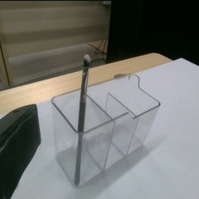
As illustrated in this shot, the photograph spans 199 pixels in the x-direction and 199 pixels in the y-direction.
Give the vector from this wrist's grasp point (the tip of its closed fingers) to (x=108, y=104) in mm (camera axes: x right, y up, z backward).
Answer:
(0, 1, -134)

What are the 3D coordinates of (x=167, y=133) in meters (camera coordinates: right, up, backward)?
(0.119, -0.059, -0.311)

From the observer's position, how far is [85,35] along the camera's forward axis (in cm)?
170.2

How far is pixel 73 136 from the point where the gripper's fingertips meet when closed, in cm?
7.1

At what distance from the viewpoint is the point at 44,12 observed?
1331 millimetres

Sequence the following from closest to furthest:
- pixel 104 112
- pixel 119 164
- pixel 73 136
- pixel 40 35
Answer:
1. pixel 73 136
2. pixel 104 112
3. pixel 119 164
4. pixel 40 35

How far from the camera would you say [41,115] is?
31.0 cm

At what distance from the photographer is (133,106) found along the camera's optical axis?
26.5 cm

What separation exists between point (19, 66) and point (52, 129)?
1.48 m

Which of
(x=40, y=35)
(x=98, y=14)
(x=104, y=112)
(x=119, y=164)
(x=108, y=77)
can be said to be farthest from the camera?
(x=98, y=14)

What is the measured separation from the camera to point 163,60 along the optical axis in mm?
607

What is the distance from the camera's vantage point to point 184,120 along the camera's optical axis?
0.34 metres

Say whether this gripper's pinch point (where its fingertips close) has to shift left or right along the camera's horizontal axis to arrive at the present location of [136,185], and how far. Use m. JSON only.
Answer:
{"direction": "right", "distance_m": 0.036}

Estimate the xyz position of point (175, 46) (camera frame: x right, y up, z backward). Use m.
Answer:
(0.501, 0.348, -1.174)

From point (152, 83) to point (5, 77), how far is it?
1.30 metres

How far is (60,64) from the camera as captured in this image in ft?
5.82

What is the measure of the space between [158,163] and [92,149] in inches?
5.01

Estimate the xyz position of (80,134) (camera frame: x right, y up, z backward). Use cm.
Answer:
(-1.6, -3.1, -15.9)

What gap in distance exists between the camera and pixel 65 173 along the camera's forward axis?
0.23 metres

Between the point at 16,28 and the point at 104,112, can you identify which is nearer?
the point at 104,112

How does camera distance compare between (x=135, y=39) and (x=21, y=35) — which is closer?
(x=21, y=35)

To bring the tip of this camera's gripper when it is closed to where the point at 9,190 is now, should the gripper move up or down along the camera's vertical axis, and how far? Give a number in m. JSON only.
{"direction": "down", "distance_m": 0.026}

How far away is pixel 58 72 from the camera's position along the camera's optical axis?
1698 millimetres

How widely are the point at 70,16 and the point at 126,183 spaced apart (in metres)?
1.51

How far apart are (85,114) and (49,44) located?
1423 millimetres

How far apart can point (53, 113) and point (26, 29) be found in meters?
1.32
